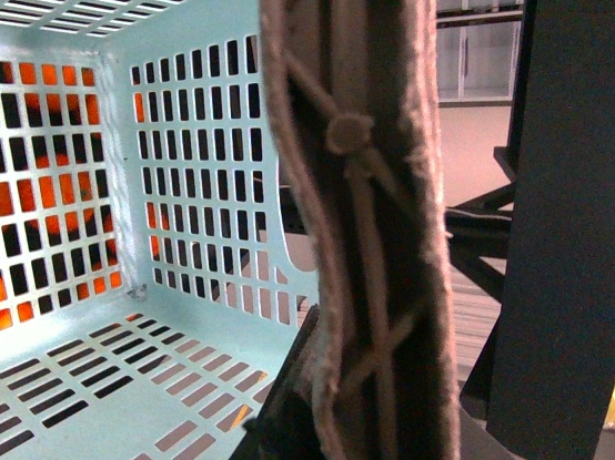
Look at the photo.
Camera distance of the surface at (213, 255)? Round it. 33 cm, roughly.
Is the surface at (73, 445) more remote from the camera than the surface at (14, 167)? No.
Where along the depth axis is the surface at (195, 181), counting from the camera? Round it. Around 32 cm.
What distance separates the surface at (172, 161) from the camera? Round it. 32 cm or so.
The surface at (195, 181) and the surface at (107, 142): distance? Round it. It comes to 8 cm.
